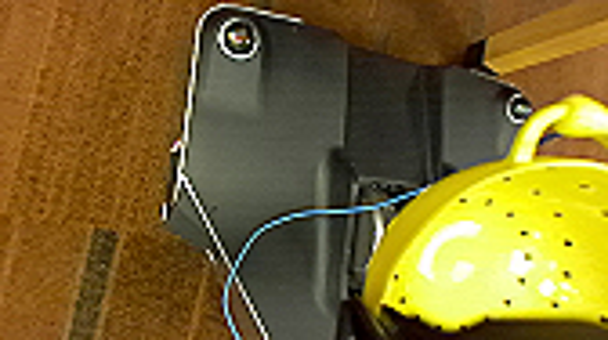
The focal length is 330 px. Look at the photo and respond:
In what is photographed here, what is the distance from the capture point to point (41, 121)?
63.0 cm

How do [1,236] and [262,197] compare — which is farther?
[1,236]

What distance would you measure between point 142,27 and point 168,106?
169 mm

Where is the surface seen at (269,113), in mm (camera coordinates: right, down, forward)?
(-49, -81, 473)

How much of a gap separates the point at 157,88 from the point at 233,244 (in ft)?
1.40

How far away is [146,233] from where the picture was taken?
2.260 ft

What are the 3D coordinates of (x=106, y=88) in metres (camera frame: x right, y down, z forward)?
(-0.398, -0.165, 0.662)

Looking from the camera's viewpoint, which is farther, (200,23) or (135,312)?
(135,312)

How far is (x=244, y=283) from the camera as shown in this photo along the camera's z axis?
42.1cm

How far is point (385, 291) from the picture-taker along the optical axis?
5.61 inches

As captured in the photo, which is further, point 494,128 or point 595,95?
point 595,95

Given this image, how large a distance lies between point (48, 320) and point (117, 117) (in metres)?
0.42

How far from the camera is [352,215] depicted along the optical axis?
1.414 ft

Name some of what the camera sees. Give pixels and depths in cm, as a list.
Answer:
- perforated yellow colander (490, 255): 13.8 cm

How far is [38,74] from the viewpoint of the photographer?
2.060ft

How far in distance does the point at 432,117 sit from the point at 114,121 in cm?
62.5

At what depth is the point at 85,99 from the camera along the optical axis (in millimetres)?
651

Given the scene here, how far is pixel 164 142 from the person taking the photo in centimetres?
69.7
